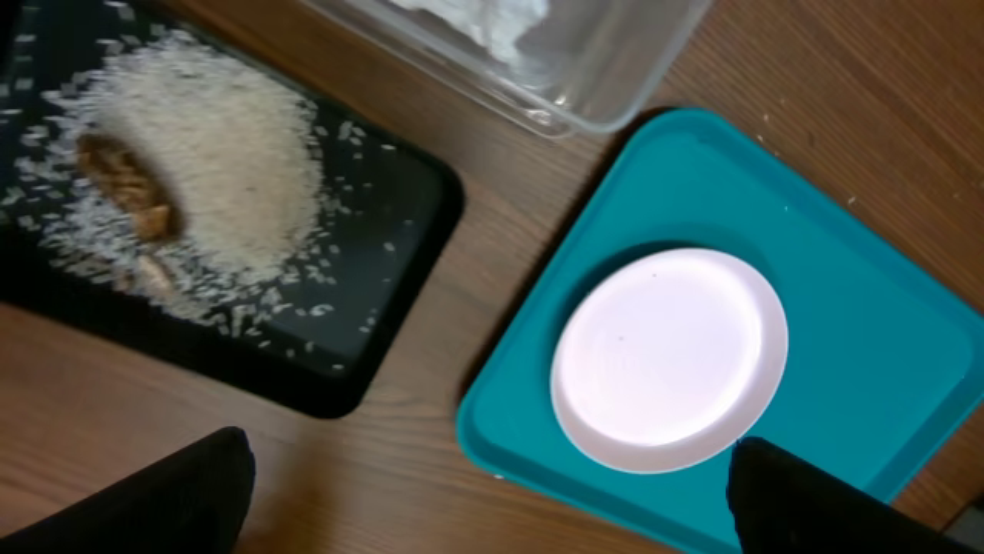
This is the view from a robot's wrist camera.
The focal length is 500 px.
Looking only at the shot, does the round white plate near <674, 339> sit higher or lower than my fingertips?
In the shot, the round white plate near <674, 339> appears higher than the fingertips.
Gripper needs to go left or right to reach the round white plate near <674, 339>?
Right, judging by the image.
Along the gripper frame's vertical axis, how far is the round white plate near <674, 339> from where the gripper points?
The up/down move of the end effector in its own frame that lines it up with the round white plate near <674, 339> is 13.5 cm down.
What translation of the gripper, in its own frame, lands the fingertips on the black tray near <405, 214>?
The fingertips will meet the black tray near <405, 214> after a gripper-frame move of 5.8 cm to the left, 3.5 cm down and 24.2 cm forward.
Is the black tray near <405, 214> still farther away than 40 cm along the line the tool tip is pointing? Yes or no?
No
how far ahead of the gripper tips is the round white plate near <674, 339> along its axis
24.7 cm forward.
